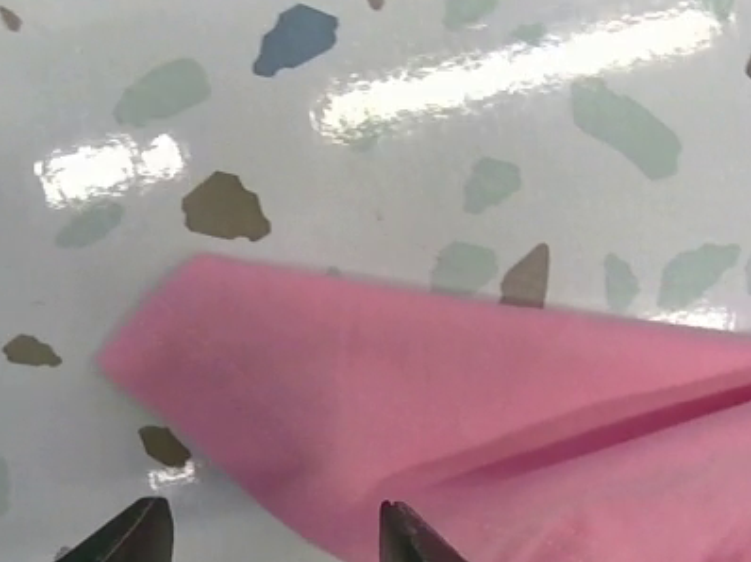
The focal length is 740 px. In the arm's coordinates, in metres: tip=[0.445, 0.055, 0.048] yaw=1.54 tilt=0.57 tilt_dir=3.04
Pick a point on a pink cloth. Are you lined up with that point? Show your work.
Pink cloth: pixel (689, 491)
Spot straight below the gripper: (273, 453)
Error right in the picture ~ 0.110 m
Error up in the picture ~ -0.014 m
Picture right, in the arm's axes = (cos(yaw), sin(yaw)) = (cos(1.54), sin(1.54)) = (0.031, 1.000)
Picture up, in the arm's axes = (-sin(yaw), cos(yaw)) = (-1.000, 0.031)
Move = error right * picture right + error up * picture up = 0.110 * (0.031, 1.000) + (-0.014) * (-1.000, 0.031) = (0.017, 0.110) m
Goal = tip + move = (0.445, 0.055) + (0.017, 0.110) = (0.462, 0.165) m
Distance to move = sqrt(0.017**2 + 0.110**2) = 0.111 m
Lined up (within 0.02 m)? 0.111 >= 0.02, so no
